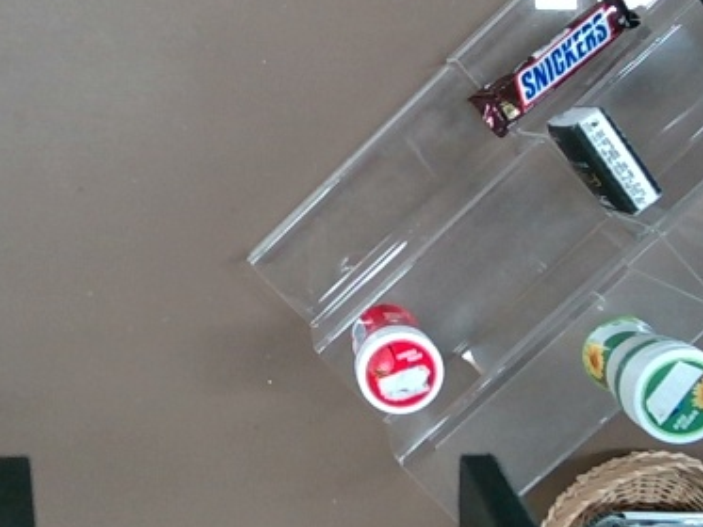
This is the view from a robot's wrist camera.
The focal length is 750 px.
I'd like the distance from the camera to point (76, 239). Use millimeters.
about 601 millimeters
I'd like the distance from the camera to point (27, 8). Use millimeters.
about 566 millimeters
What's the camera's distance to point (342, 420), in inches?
about 25.3 inches
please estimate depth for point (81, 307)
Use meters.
about 0.612 meters
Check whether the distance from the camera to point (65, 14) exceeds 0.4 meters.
yes
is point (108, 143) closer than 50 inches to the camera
yes
